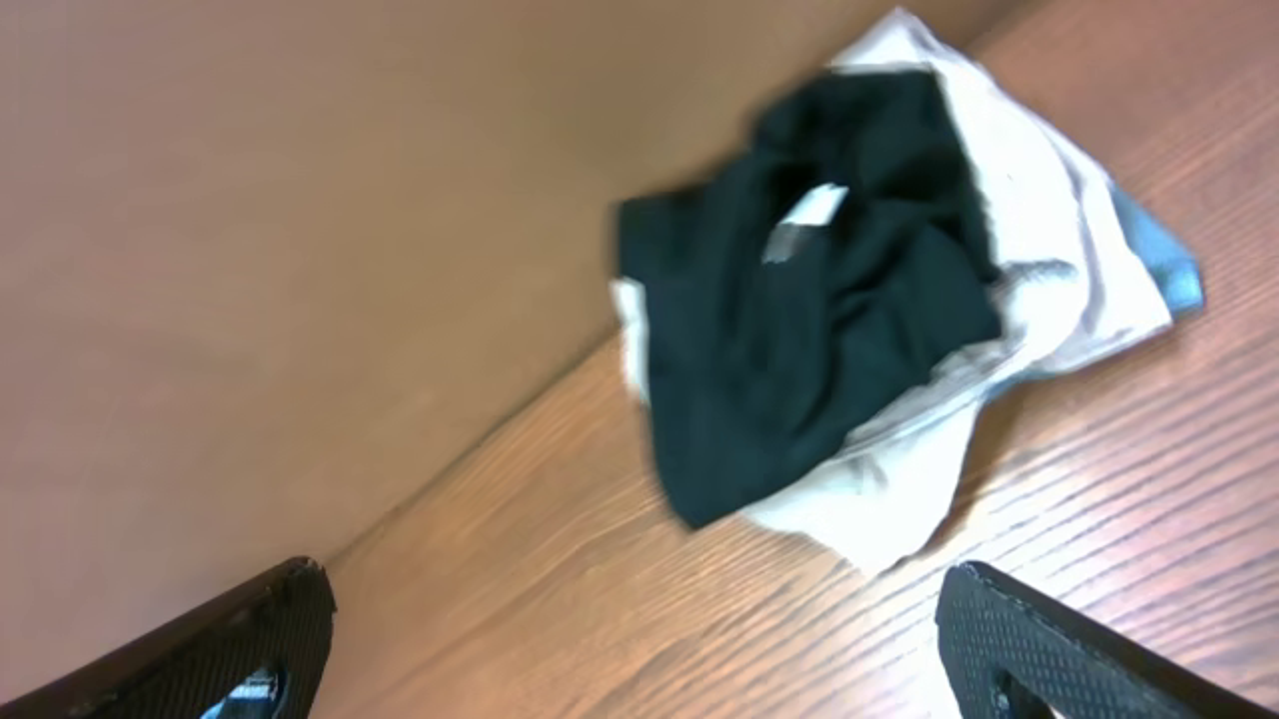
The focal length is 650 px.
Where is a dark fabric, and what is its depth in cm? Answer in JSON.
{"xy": [792, 342], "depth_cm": 29.7}
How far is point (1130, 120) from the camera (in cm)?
39.1
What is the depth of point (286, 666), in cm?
8.4
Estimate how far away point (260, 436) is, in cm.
50.5
